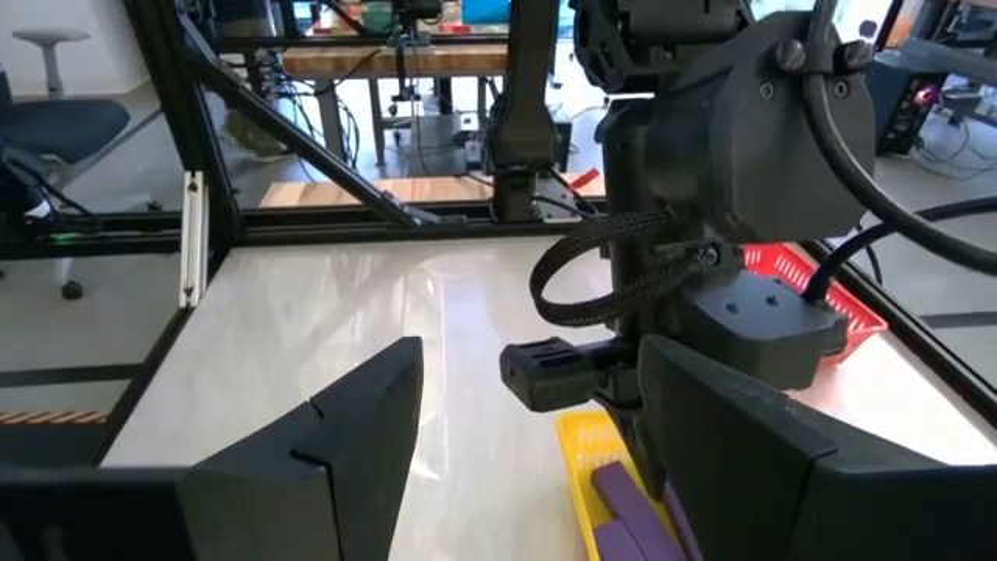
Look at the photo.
if the hand moves 50 centimetres straight ahead, does it still fall short of the yellow basket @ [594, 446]
Write 1 for yes and 0 for no.
=> 0
If the gripper were to line up with the yellow basket, would it shift left or right?
=> right
In the gripper's own coordinates, how far up or down is the yellow basket from its approach axis (cm)?
=> down by 18.7
What is the two-direction offset between the gripper axis and the purple block @ [628, 505] (cm)?
=> right by 7.8, down by 20.4
